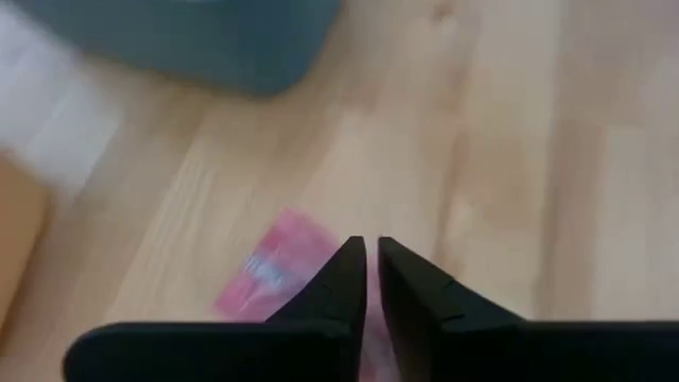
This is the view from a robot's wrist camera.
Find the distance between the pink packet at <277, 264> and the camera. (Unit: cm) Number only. 16.4
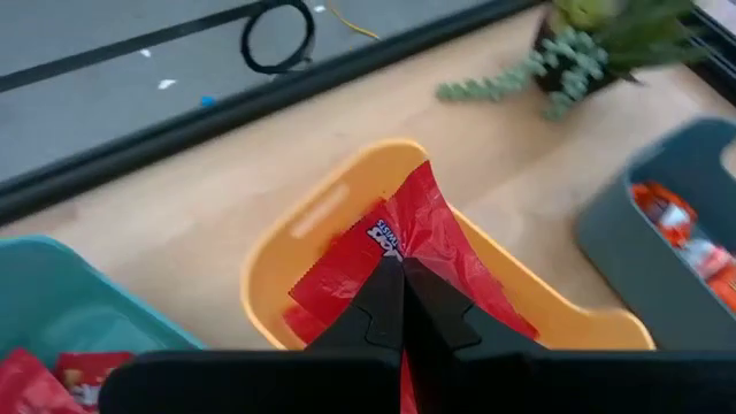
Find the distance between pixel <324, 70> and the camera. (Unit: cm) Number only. 33.4
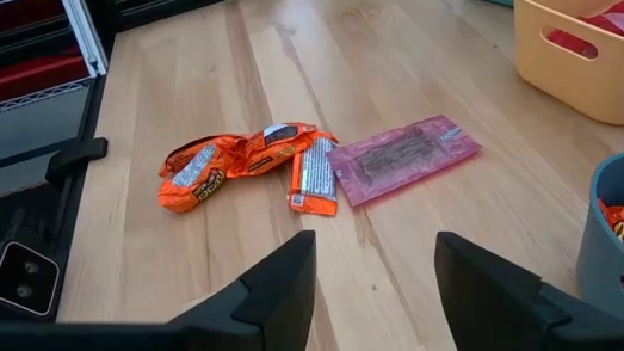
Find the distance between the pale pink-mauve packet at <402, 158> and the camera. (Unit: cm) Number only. 30.7
